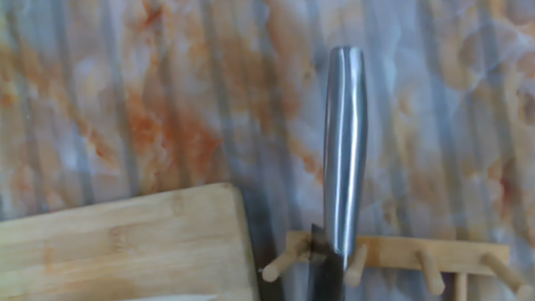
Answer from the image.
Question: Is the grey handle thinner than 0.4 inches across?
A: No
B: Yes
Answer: A

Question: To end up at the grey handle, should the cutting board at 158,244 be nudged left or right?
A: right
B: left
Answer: A

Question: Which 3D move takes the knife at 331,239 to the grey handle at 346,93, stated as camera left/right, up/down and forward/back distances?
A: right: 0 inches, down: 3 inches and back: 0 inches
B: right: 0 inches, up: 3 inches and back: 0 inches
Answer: B

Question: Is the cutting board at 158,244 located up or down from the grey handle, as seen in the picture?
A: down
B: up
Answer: A

